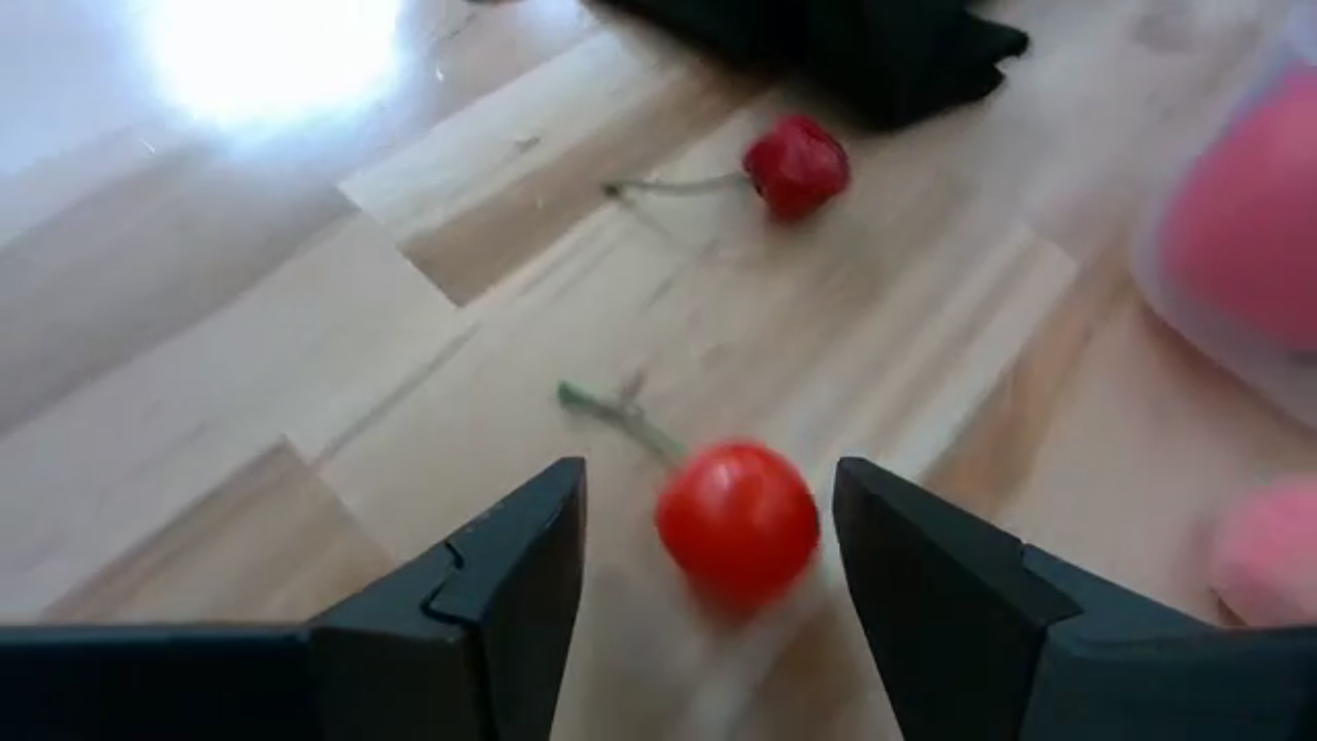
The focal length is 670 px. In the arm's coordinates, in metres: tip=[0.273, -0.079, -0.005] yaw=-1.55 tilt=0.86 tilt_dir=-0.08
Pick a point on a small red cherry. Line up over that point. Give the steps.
Small red cherry: at (739, 521)
Going straight down, the gripper lands at: (724, 493)
Error right in the image ~ 0.001 m
Error up in the image ~ -0.006 m
Image right, in the arm's axes = (cos(yaw), sin(yaw)) = (cos(-1.55), sin(-1.55)) = (0.021, -1.000)
Image up, in the arm's axes = (-sin(yaw), cos(yaw)) = (1.000, 0.021)
Move = error right * image right + error up * image up = 0.001 * (0.021, -1.000) + (-0.006) * (1.000, 0.021) = (-0.006, -0.001) m
Target = tip + move = (0.273, -0.079) + (-0.006, -0.001) = (0.267, -0.080) m
Length of the move = sqrt((-0.006)**2 + (-0.001)**2) = 0.006 m
Lined up before moving (within 0.02 m)? 0.006 < 0.02, so yes
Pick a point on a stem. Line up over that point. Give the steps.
Stem: at (614, 414)
Going straight down, the gripper lands at: (724, 493)
Error right in the image ~ -0.018 m
Error up in the image ~ 0.016 m
Image right, in the arm's axes = (cos(yaw), sin(yaw)) = (cos(-1.55), sin(-1.55)) = (0.021, -1.000)
Image up, in the arm's axes = (-sin(yaw), cos(yaw)) = (1.000, 0.021)
Move = error right * image right + error up * image up = -0.018 * (0.021, -1.000) + 0.016 * (1.000, 0.021) = (0.016, 0.018) m
Target = tip + move = (0.273, -0.079) + (0.016, 0.018) = (0.289, -0.061) m
Length of the move = sqrt(0.016**2 + 0.018**2) = 0.024 m
Lined up before moving (within 0.02 m)? 0.024 >= 0.02, so no
